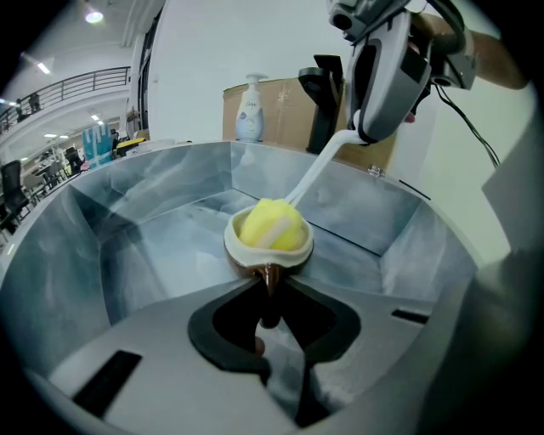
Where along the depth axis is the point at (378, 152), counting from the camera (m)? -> 0.230 metres.
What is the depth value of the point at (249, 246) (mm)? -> 113 millimetres.
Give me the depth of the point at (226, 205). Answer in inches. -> 11.2 inches.
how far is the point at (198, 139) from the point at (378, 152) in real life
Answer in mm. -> 847 millimetres.
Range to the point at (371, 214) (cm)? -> 18.4 centimetres.
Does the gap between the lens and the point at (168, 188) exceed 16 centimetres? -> Yes.
